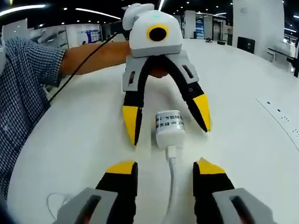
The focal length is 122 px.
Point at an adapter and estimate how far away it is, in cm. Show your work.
Pixel: (169, 123)
Endpoints: (155, 131), (184, 129)
Size in pixels = √((184 - 155)² + (131 - 129)²) = 29 px
Real size ≈ 3.4 cm
Depth = focal length · real size / size in pixels = 122 · 3.4 / 29 = 14.3 cm
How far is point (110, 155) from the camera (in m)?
0.143
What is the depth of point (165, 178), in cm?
11.8
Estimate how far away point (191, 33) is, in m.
5.525
